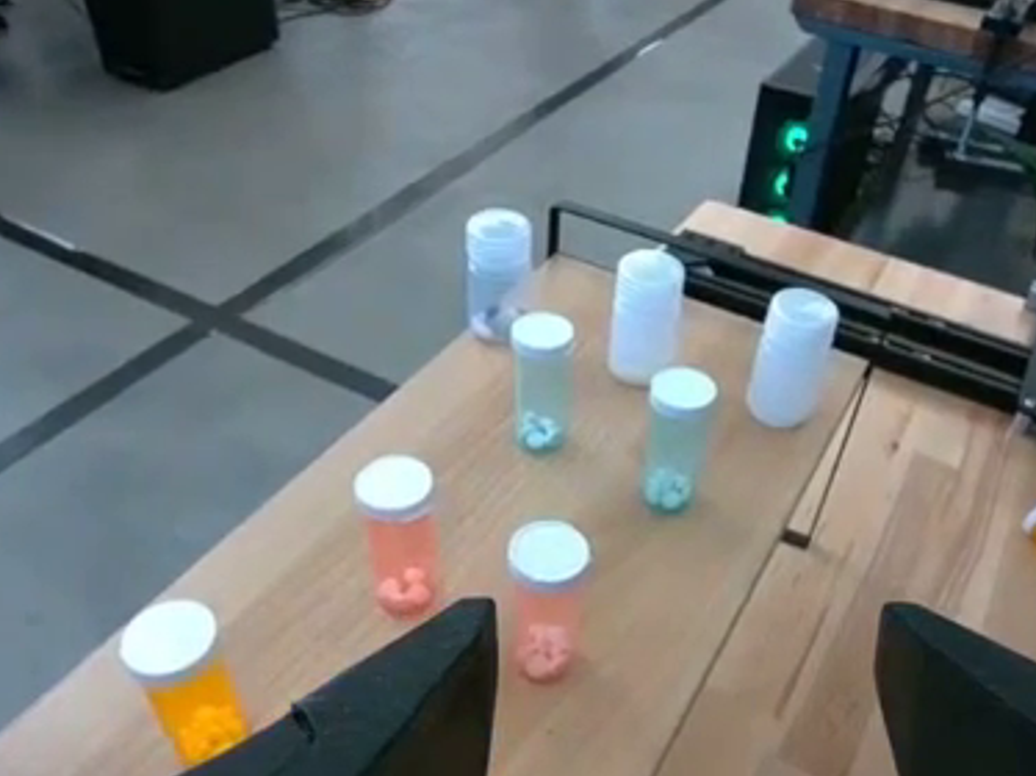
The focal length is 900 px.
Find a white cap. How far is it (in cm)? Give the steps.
Pixel: (170, 633)
Edge pixels: (120, 644), (211, 644)
Span in pixels = 211 - 120 = 91 px
True span ≈ 2.6 cm
Distance = focal length × true span / span in pixels = 900 × 2.6 / 91 = 25.7 cm
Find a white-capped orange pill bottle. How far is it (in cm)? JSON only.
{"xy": [391, 483], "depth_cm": 31.1}
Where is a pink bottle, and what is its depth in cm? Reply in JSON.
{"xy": [547, 550], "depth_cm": 29.6}
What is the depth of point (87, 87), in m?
2.980
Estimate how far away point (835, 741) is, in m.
0.488
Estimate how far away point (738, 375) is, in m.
0.472
